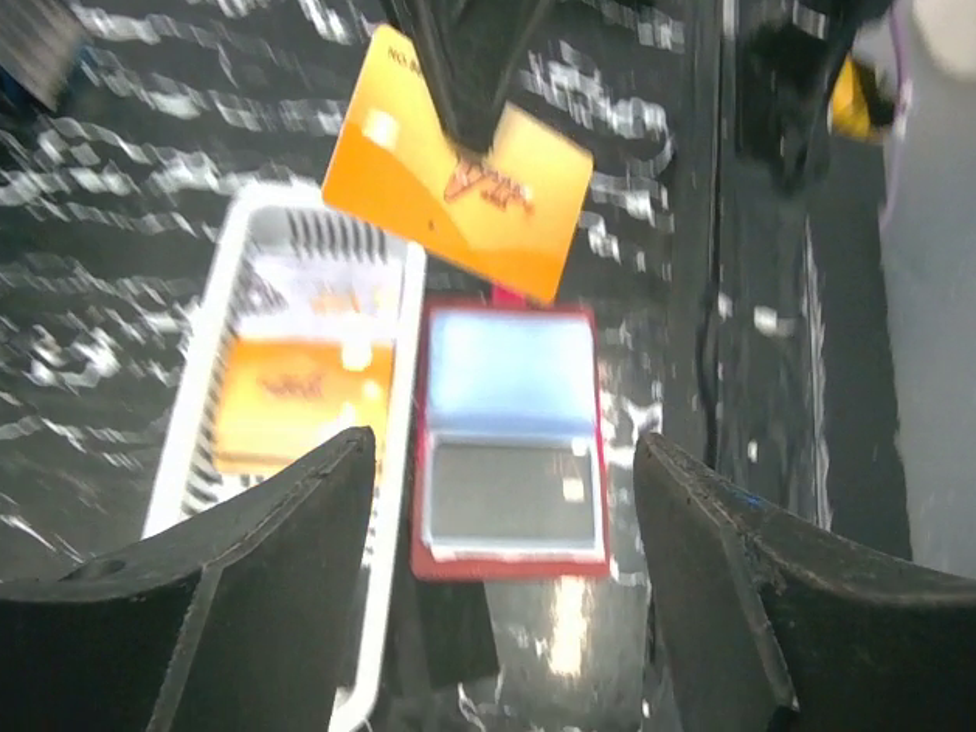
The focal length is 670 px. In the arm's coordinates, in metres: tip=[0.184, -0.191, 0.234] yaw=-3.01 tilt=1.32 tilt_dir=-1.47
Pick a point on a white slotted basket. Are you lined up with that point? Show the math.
White slotted basket: at (283, 220)
Spot straight below the gripper: (446, 575)
Gap right in the picture ≈ -0.101 m
Gap up in the picture ≈ 0.186 m
Picture right, in the arm's axes = (cos(yaw), sin(yaw)) = (cos(-3.01), sin(-3.01)) = (-0.991, -0.131)
Picture up, in the arm's axes = (-sin(yaw), cos(yaw)) = (0.131, -0.991)
Move = gap right · picture right + gap up · picture up = -0.101 · (-0.991, -0.131) + 0.186 · (0.131, -0.991) = (0.124, -0.171) m
Goal = tip + move = (0.184, -0.191) + (0.124, -0.171) = (0.308, -0.362) m
Length of the move = √(0.124² + (-0.171)²) = 0.211 m
Lined up (within 0.02 m)? 0.211 ≥ 0.02, so no
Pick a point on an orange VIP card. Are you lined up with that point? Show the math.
Orange VIP card: at (488, 211)
Spot straight below the gripper: (446, 575)
Gap right in the picture ≈ -0.001 m
Gap up in the picture ≈ 0.083 m
Picture right, in the arm's axes = (cos(yaw), sin(yaw)) = (cos(-3.01), sin(-3.01)) = (-0.991, -0.131)
Picture up, in the arm's axes = (-sin(yaw), cos(yaw)) = (0.131, -0.991)
Move = gap right · picture right + gap up · picture up = -0.001 · (-0.991, -0.131) + 0.083 · (0.131, -0.991) = (0.012, -0.082) m
Goal = tip + move = (0.184, -0.191) + (0.012, -0.082) = (0.196, -0.273) m
Length of the move = √(0.012² + (-0.082)²) = 0.083 m
Lined up (within 0.02 m)? 0.083 ≥ 0.02, so no
